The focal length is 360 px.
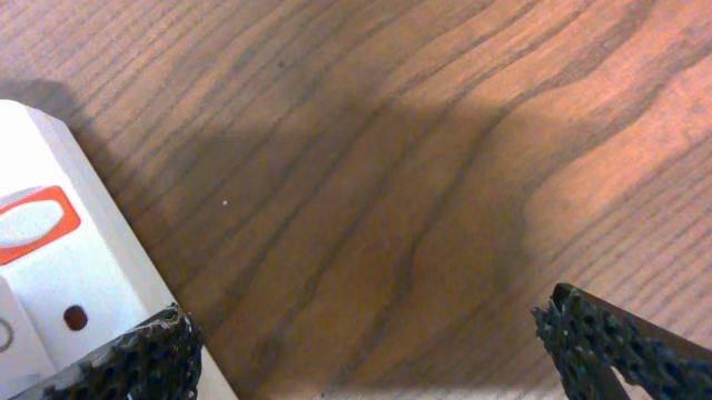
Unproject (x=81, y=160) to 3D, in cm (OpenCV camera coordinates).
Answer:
(-9.1, -1.3, 12.0)

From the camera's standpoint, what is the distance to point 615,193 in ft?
0.37

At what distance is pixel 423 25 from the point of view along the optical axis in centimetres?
12.6

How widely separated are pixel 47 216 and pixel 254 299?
0.207ft

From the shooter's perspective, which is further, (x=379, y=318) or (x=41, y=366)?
(x=379, y=318)

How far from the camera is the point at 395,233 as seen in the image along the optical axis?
116mm

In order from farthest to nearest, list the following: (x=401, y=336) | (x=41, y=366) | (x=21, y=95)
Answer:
(x=21, y=95)
(x=401, y=336)
(x=41, y=366)

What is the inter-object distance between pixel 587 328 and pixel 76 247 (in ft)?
0.44

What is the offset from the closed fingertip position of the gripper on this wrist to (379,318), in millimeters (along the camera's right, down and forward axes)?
(9, 3, 18)

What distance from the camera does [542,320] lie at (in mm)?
91

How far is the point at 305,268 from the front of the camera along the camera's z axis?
11.6 centimetres

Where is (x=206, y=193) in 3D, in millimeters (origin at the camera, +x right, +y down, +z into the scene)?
(-49, -1, 122)

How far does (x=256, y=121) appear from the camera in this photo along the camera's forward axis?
0.12 m

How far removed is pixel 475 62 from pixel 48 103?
15.4 cm

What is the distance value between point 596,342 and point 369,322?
0.06 metres

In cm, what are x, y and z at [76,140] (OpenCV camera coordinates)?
(-9.9, -2.1, 12.7)

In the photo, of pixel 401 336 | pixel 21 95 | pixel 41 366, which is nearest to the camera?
pixel 41 366

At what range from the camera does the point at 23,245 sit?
98 millimetres

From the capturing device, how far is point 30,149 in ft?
0.35

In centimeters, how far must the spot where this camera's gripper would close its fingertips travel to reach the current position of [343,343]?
2.0

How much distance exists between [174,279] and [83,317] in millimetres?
27

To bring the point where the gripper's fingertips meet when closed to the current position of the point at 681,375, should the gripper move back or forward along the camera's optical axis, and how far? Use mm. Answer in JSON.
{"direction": "back", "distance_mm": 34}

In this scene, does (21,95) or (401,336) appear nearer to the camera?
(401,336)

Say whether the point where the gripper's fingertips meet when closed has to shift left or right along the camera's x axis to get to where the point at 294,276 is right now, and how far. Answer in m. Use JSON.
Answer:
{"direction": "left", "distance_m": 0.019}

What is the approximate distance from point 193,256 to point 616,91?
5.93 inches

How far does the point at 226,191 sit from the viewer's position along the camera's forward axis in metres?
0.12

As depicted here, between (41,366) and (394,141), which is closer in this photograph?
(41,366)
